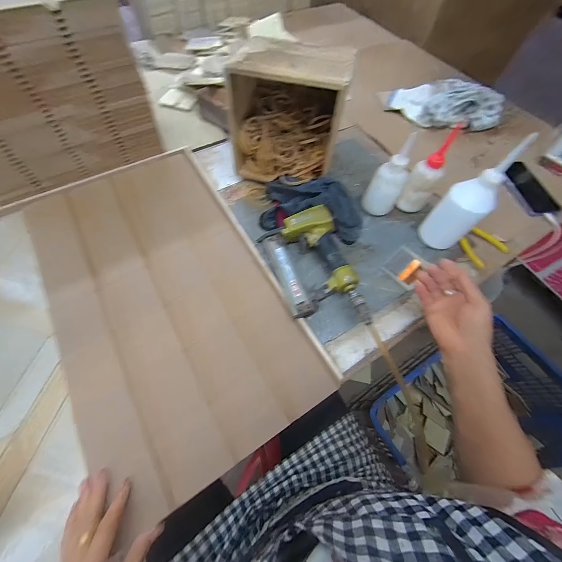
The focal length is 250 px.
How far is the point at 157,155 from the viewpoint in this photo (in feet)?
1.861

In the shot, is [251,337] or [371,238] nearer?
[251,337]

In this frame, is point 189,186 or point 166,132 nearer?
point 189,186

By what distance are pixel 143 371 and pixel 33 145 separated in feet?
1.487

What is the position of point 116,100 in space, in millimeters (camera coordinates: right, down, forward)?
(-303, -332, 449)

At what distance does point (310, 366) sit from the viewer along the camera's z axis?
39.1 cm

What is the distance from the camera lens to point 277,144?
519 mm

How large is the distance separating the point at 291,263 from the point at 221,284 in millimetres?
127

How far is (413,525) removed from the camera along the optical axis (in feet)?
0.686

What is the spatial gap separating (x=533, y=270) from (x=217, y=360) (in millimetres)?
1424

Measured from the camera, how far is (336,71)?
15.60 inches

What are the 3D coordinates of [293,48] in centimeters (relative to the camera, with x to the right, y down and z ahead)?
(2.0, -41.4, 44.2)

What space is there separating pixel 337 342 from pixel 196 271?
275mm

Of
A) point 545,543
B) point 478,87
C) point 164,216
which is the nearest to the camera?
point 545,543

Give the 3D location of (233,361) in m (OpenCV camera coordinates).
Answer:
(-0.075, 0.125, 0.391)

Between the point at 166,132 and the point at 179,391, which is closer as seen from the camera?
the point at 179,391

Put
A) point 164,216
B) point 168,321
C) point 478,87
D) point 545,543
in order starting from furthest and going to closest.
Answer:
point 478,87 → point 164,216 → point 168,321 → point 545,543

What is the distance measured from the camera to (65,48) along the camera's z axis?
36.9 cm

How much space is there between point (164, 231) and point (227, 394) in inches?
12.54

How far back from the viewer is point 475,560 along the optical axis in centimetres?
18.1

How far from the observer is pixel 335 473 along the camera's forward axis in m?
0.416

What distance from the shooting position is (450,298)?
0.364 m

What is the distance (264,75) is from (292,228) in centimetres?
24.4
